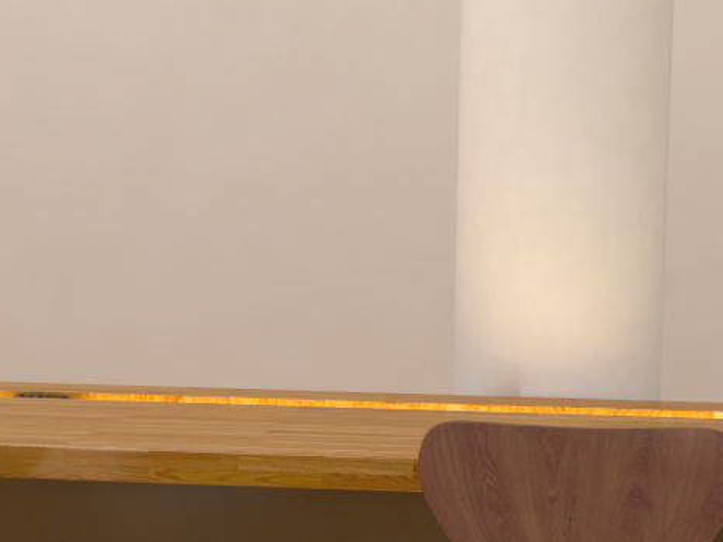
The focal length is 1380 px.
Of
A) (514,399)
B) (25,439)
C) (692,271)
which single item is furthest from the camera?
(692,271)

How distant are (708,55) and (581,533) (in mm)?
2947

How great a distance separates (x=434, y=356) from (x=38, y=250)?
52.6 inches

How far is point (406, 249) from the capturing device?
14.5ft

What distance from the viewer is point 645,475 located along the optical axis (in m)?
1.63

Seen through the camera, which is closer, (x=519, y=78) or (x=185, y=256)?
(x=519, y=78)

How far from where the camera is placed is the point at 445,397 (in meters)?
2.59

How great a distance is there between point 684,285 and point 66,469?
110 inches

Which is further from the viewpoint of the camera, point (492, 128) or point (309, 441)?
point (492, 128)

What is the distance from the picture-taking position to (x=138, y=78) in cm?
450

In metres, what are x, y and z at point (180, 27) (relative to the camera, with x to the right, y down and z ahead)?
(-0.58, -0.77, 4.48)

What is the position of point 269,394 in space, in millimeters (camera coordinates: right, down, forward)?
(-172, 232, 2595)

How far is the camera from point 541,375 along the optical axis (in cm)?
265

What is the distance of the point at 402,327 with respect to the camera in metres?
4.43

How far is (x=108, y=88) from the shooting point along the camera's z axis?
451cm

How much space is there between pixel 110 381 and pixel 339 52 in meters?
1.30

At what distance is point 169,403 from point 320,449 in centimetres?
56

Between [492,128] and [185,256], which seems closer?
[492,128]

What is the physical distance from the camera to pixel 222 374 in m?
4.50

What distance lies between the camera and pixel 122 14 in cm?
450

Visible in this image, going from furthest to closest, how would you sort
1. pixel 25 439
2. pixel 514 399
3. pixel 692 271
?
pixel 692 271 → pixel 514 399 → pixel 25 439

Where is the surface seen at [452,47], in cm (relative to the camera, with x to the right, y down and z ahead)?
(29, -70, 439)

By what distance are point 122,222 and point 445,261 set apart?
1.05 meters
